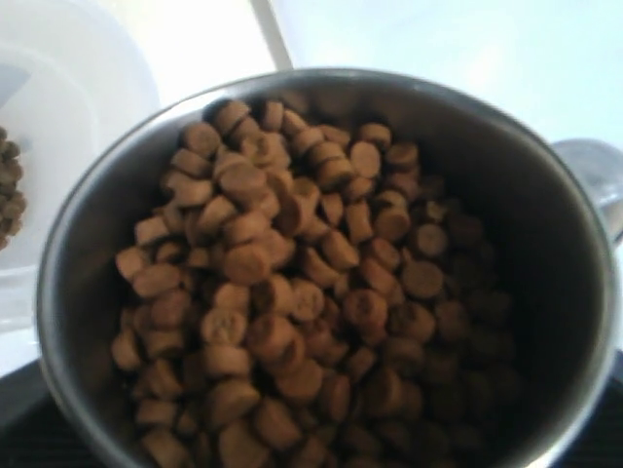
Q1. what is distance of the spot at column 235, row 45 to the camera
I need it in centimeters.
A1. 37.6 centimetres

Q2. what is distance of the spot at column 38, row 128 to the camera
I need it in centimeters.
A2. 21.5 centimetres

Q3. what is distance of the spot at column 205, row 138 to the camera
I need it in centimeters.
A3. 8.6 centimetres

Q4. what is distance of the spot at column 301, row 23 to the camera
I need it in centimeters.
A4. 37.3 centimetres

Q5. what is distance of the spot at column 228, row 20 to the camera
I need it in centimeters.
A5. 37.3 centimetres

